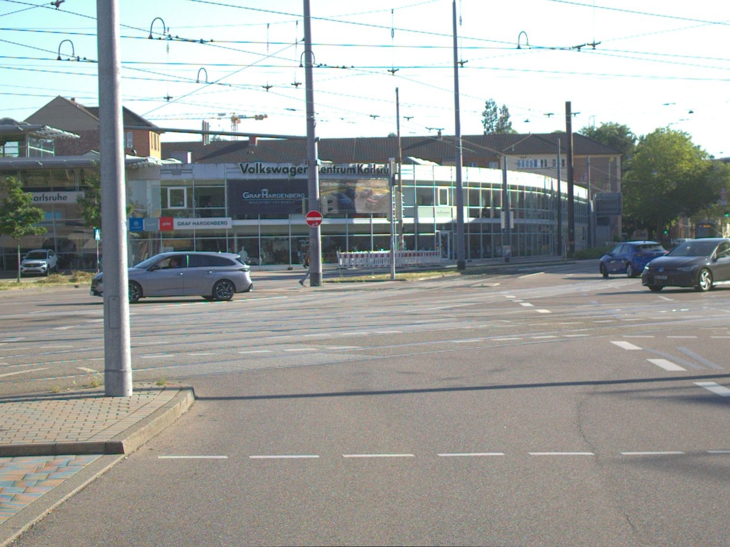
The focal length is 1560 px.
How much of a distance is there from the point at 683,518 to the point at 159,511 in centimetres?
307

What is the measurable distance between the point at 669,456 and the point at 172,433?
13.3 ft

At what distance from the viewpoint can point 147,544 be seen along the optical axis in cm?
818

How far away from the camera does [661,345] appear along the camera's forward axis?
2295 cm

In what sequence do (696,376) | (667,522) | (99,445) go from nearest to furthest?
(667,522) → (99,445) → (696,376)

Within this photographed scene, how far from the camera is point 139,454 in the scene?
455 inches

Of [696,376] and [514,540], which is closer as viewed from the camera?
[514,540]

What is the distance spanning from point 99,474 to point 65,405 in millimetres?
3841

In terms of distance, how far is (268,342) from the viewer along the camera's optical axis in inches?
987

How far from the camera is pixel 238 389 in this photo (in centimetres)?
1700

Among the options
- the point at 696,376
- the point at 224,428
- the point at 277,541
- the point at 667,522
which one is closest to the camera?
the point at 277,541

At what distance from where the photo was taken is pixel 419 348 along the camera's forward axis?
2242 centimetres

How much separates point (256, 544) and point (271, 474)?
8.64 feet

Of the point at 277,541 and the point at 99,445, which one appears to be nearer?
the point at 277,541

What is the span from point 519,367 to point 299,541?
11652 mm

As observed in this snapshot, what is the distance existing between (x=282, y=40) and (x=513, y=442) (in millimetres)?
27382

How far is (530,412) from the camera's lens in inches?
594

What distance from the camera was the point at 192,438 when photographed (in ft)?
41.9

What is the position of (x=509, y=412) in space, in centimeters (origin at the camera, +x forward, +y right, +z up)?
(1499, 138, -132)

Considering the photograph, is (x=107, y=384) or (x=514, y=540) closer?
(x=514, y=540)

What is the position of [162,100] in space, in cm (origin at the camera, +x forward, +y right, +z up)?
(4115, -533, 454)

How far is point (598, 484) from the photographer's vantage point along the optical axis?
1050 centimetres

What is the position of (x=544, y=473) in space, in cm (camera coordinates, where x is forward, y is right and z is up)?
(1098, 126, -140)
